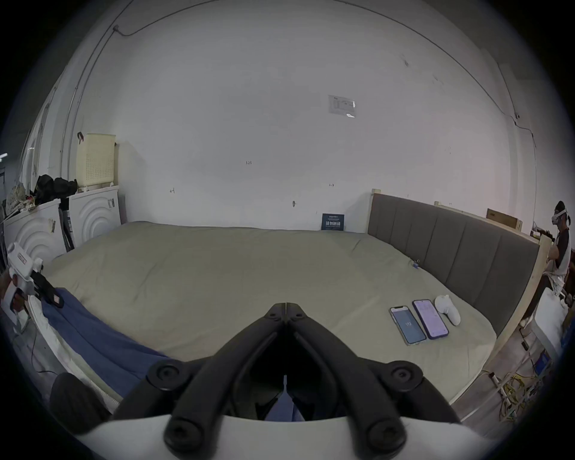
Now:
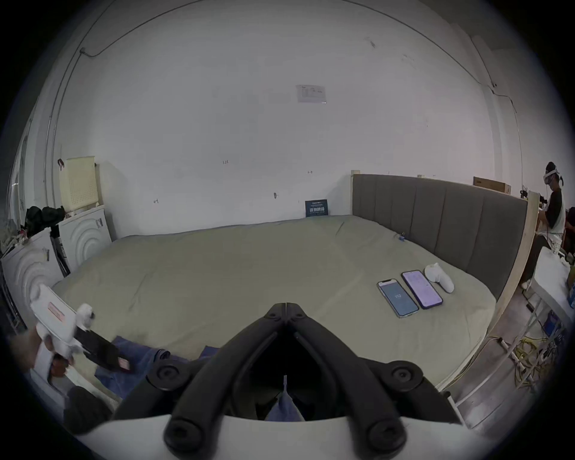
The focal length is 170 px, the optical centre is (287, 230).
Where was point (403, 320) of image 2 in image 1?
[411, 348]
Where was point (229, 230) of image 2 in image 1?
[243, 232]
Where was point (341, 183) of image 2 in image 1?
[360, 200]
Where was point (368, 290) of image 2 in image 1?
[380, 315]
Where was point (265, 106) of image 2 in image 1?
[295, 112]
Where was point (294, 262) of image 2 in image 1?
[309, 276]
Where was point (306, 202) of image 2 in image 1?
[324, 215]
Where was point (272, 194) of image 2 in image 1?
[291, 202]
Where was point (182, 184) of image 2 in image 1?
[202, 178]
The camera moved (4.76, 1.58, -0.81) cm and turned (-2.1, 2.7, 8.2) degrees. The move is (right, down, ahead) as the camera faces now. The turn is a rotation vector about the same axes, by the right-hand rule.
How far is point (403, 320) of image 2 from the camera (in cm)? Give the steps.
Same point in image 1: (411, 348)
Lens distortion: too large to triangulate
Depth ≈ 30.8 cm
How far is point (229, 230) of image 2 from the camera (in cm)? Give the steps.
Same point in image 1: (243, 232)
Lens distortion: small
With the camera's turn undone = (243, 232) rotated by (2.1, -2.7, -8.2) degrees = (235, 233)
Disparity in x = 235 - 229 = 6 px, too small to triangulate
Depth ≈ 108.8 cm
